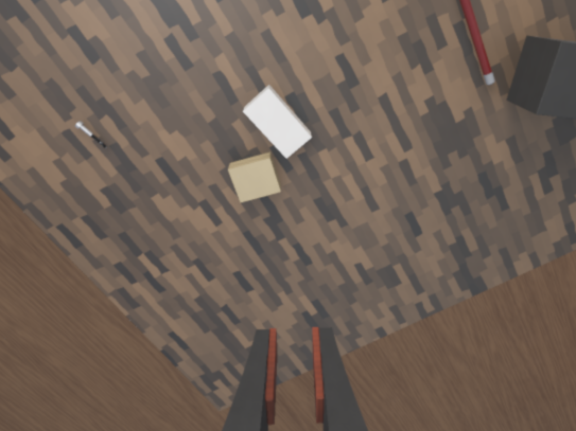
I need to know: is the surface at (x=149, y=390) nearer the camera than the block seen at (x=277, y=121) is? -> no
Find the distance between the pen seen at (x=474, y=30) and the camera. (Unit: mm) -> ~387 millimeters
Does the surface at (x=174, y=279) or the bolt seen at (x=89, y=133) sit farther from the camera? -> the surface at (x=174, y=279)
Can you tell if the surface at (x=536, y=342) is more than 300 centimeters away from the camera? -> no
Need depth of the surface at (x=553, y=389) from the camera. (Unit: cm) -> ~185.1 centimeters
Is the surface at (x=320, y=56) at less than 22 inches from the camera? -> yes
